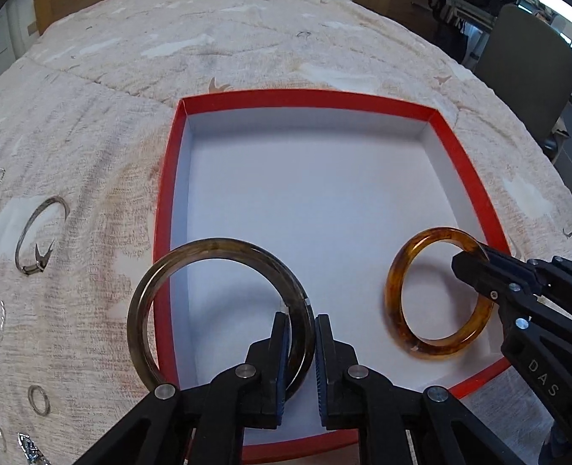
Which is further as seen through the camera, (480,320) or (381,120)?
(381,120)

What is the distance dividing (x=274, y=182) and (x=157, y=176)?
8.1 centimetres

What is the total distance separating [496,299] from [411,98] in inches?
10.03

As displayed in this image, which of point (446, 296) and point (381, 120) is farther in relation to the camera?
point (381, 120)

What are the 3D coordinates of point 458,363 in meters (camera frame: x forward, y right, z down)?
(0.124, 0.111, 0.082)

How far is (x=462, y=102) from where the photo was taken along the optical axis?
0.29 metres

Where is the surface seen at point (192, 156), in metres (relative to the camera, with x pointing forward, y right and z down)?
(0.173, -0.067, -0.055)

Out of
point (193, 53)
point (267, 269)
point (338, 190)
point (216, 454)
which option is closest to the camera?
point (216, 454)

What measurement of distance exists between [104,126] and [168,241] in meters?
0.17

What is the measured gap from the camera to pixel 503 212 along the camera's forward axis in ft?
0.61

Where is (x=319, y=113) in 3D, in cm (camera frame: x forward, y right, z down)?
(18.1, 2.4, -9.1)

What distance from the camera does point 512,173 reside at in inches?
8.61

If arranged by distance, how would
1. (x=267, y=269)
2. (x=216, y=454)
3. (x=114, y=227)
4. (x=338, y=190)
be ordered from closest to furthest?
(x=216, y=454)
(x=267, y=269)
(x=114, y=227)
(x=338, y=190)

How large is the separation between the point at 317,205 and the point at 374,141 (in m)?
0.09

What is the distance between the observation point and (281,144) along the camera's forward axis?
0.614ft

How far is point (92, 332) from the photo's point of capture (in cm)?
10.8

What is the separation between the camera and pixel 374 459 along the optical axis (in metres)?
0.04

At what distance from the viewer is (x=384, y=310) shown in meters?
0.14

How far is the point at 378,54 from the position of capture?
33.4 cm

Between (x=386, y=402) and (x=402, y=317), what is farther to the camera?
(x=402, y=317)

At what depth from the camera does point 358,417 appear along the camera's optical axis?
0.194ft

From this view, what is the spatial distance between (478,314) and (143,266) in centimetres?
20.6

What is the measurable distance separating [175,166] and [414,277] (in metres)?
0.16
